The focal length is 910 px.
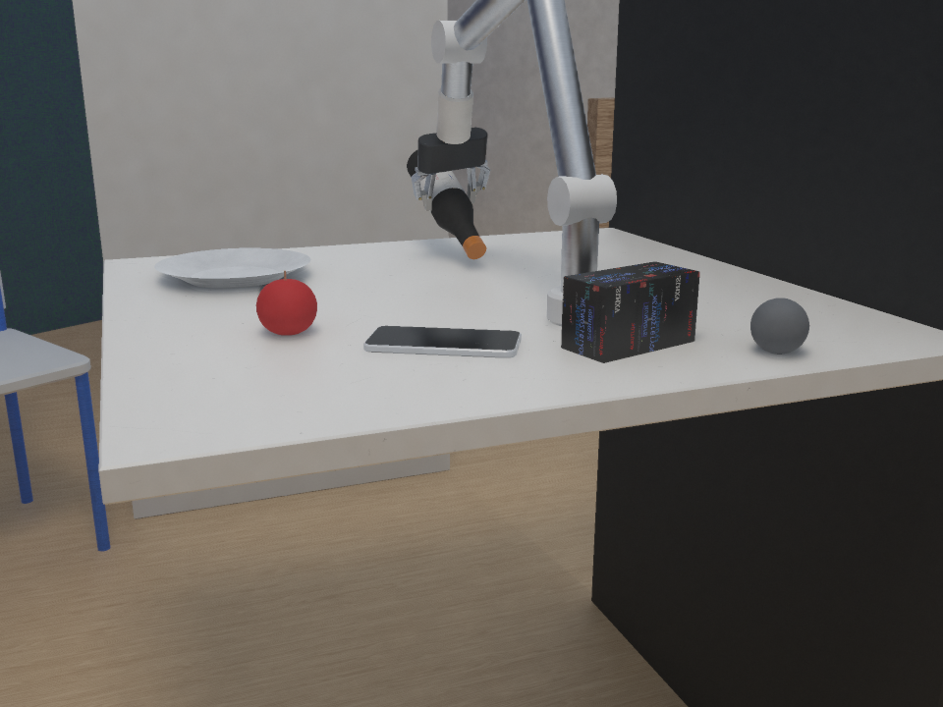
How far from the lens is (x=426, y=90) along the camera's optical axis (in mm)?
2224

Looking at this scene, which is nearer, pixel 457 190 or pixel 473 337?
pixel 473 337

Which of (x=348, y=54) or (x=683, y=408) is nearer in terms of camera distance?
(x=683, y=408)

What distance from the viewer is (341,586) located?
197.2 centimetres

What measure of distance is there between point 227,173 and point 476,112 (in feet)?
10.98

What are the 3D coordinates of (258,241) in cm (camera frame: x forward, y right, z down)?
(218.1, -50.8, -26.8)

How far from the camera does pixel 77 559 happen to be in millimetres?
2081

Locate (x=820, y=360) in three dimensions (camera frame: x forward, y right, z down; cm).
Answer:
(90.6, 34.6, 0.7)

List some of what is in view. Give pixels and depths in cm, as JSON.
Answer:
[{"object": "box", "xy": [629, 310], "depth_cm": 89.8}, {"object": "plate", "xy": [233, 266], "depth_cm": 131.6}]

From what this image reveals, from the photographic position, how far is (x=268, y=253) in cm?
133.9

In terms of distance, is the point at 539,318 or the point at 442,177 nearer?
the point at 539,318

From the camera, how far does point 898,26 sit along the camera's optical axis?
1.03 meters

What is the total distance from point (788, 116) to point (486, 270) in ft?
1.49

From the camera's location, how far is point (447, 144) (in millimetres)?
1280

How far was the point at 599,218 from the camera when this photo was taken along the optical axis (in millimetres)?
1002

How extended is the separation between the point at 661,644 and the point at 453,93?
3.447ft

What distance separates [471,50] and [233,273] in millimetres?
444

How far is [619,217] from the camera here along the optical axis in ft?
5.41
